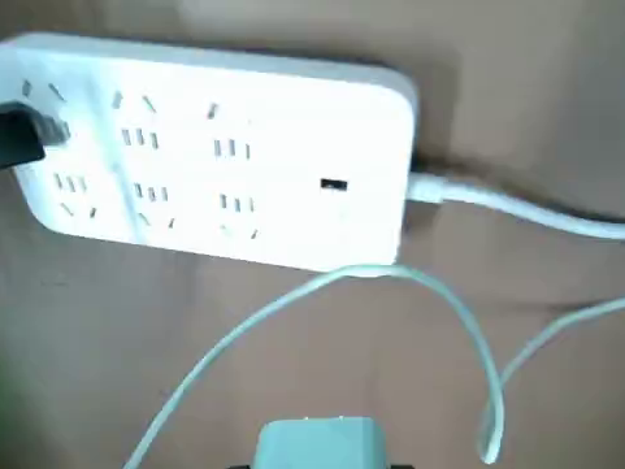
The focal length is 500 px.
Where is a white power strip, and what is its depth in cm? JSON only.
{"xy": [241, 156], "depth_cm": 21.0}
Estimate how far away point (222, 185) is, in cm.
22.0
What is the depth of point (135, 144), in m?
0.21
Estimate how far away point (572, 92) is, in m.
0.20
